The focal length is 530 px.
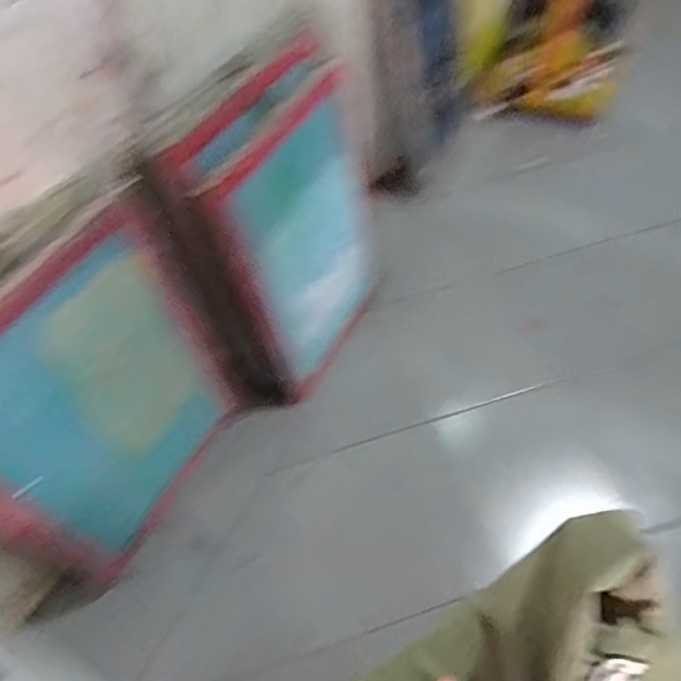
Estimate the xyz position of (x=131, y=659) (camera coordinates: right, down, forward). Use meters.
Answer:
(-0.439, 0.672, 1.117)

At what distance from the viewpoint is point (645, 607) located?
25.2 centimetres

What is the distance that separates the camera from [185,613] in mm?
1175

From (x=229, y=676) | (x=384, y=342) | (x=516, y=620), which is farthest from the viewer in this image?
(x=384, y=342)

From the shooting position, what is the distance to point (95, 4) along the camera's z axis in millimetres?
848

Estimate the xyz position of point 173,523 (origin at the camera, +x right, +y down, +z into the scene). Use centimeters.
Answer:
(-38.6, 42.2, 122.3)

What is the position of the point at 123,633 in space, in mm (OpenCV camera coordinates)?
(-461, 624, 1129)

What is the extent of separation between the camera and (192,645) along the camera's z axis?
1159mm

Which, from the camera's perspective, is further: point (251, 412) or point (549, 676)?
point (251, 412)

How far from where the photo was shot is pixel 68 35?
84.8cm

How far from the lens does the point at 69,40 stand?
2.803 ft

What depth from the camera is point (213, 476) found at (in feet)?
4.150

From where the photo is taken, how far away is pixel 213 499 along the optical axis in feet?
4.132

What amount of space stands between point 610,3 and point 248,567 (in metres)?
2.500

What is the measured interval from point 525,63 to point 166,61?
5.995ft

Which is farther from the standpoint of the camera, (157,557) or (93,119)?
(157,557)

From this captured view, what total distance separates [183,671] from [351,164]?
4.009 ft

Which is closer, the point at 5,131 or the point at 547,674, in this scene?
the point at 547,674

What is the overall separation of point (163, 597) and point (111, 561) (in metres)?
0.141

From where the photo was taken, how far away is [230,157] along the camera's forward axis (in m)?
1.014

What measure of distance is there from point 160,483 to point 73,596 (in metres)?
0.282

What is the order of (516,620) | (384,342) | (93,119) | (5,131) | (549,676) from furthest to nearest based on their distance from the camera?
(384,342)
(93,119)
(5,131)
(516,620)
(549,676)

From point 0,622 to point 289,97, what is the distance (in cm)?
118.9
